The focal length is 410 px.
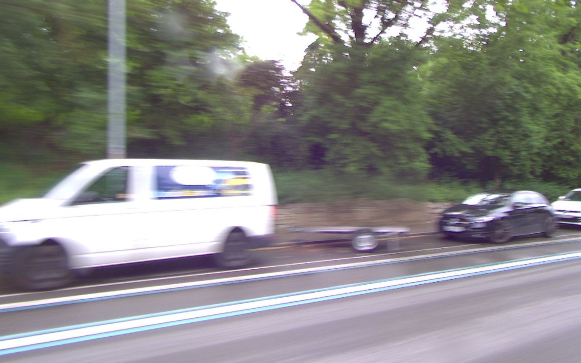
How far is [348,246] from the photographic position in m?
9.91

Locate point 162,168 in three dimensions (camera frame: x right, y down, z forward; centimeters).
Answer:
(-220, -22, 712)

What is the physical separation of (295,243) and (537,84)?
14.5 metres

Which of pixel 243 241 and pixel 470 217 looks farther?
pixel 470 217

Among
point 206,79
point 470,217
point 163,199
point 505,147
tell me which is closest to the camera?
point 163,199

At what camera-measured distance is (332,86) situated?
1446 cm

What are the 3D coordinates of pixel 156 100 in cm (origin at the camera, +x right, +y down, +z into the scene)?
(-458, -267, 1415)

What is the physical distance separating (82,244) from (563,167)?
908 inches

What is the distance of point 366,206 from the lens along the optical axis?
9745mm

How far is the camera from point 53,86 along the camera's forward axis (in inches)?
465

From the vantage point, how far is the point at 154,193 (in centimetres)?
699

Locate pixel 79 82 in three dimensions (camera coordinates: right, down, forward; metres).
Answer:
(-5.67, -2.56, 11.16)

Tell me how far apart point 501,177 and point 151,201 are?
1945cm

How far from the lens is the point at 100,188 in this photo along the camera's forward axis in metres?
6.38

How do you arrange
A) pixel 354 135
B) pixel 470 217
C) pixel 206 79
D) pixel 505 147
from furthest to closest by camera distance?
pixel 505 147
pixel 354 135
pixel 206 79
pixel 470 217

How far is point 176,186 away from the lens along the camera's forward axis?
23.7 feet

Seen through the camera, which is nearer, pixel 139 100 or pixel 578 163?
pixel 139 100

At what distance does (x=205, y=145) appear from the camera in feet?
45.5

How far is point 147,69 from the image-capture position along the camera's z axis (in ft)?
43.0

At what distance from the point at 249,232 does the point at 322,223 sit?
252 cm

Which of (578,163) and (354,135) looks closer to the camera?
(354,135)

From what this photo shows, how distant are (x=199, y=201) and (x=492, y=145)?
50.2 feet

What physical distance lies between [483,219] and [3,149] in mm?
13303
